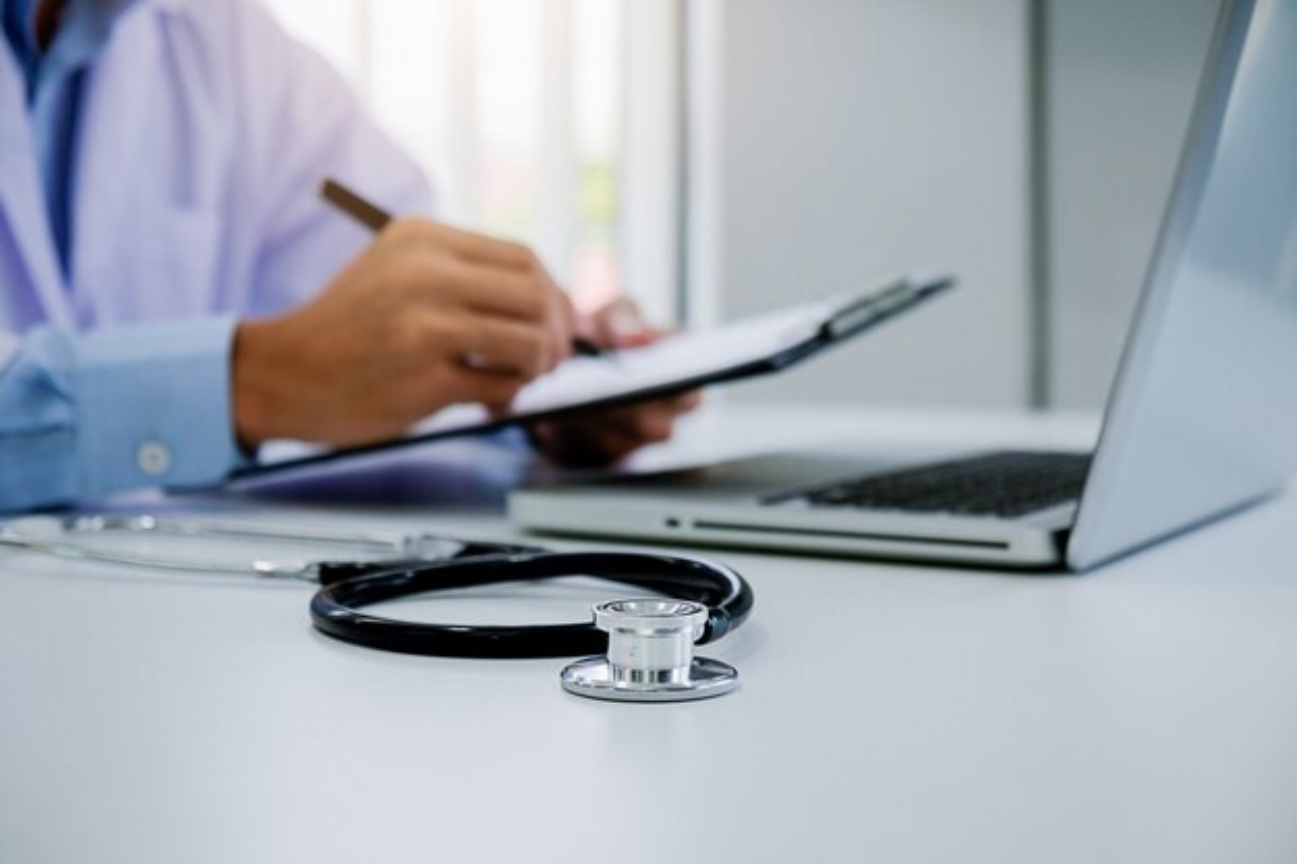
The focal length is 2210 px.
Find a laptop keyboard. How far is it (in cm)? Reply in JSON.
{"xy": [958, 485], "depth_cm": 75.6}
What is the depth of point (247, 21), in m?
1.178
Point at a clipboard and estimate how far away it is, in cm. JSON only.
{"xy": [643, 369], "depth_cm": 89.4}
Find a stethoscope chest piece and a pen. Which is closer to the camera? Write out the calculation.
Stethoscope chest piece: at (649, 655), depth ≈ 53.7 cm
Pen: at (382, 220), depth ≈ 91.0 cm
Comparison: 53.7 < 91.0
Answer: stethoscope chest piece
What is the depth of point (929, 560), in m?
0.682
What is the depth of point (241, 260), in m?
1.170
